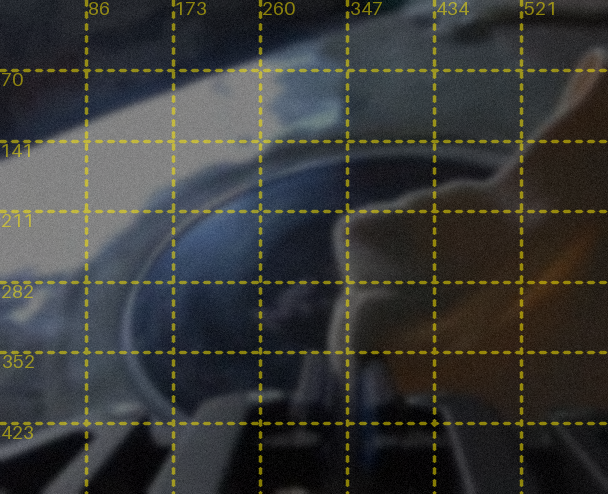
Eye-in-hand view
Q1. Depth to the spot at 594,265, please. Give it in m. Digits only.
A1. 0.186

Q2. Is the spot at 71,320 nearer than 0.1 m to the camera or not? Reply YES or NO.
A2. NO

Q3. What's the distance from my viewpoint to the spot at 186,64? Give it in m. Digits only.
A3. 1.766

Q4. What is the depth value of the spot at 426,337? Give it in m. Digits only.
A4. 0.163

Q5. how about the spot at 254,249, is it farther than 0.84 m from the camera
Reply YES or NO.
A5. NO

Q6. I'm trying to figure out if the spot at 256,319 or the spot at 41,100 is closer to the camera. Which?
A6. spot at 256,319

